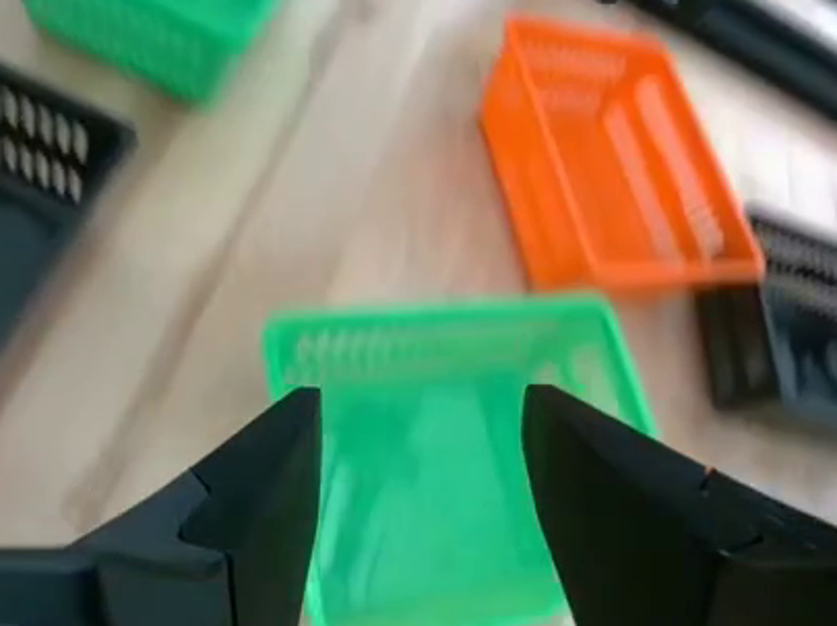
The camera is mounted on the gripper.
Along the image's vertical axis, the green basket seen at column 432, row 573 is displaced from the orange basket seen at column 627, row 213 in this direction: down.
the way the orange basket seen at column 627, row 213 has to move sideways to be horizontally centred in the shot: left.
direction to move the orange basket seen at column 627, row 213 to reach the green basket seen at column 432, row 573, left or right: left
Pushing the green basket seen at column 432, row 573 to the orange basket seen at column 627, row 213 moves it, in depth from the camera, farther
